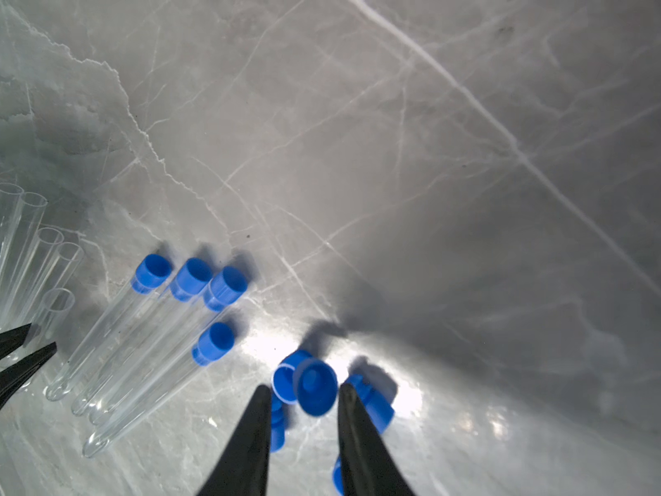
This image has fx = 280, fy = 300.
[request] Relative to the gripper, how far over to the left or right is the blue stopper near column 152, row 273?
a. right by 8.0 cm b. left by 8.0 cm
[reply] b
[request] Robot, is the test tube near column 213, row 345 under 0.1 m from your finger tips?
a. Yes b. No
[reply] a
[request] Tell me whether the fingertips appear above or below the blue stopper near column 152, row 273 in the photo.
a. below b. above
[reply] a
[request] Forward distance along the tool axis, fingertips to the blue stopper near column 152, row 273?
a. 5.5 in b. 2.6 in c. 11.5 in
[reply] b
